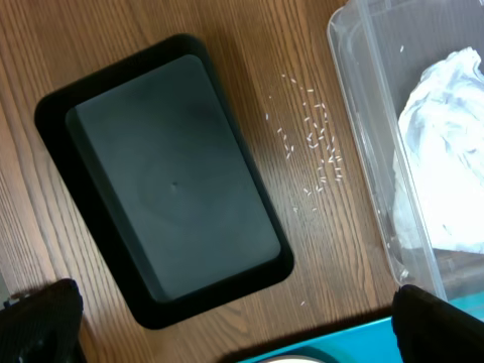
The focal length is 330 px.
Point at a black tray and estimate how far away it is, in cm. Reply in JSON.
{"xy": [142, 139], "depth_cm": 36.4}
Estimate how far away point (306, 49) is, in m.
0.35
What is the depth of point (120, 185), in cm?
37.3
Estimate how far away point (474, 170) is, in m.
0.32
